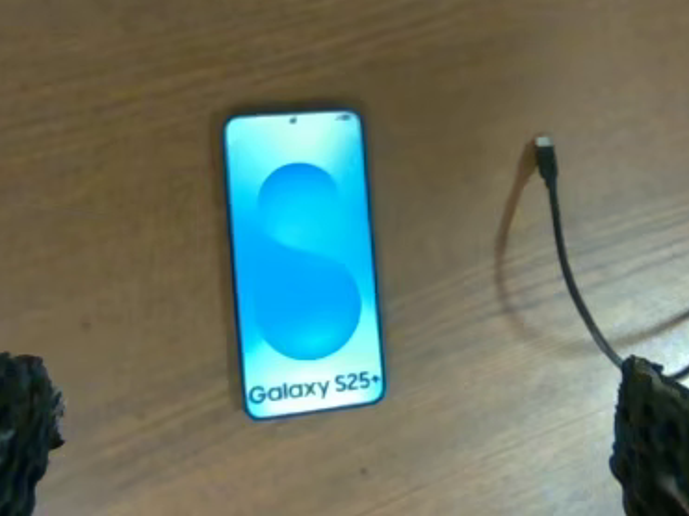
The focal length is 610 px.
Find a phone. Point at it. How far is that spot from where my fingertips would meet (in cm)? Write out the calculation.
Where the fingertips would meet: pixel (340, 397), depth ≈ 9.5 cm
Phone: pixel (298, 188), depth ≈ 32.0 cm
Forward = object depth - fingertip depth = 32.0 - 9.5 = 22.5 cm
Right of the fingertips ≈ -2.5 cm
Down from the fingertips ≈ -3.1 cm
Total distance = sqrt(forward^2 + right^2 + down^2) = sqrt(22.5^2 + (-2.5)^2 + (-3.1)^2) = 22.8 cm
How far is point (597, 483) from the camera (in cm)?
35.2
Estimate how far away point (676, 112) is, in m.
0.380
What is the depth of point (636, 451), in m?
0.093
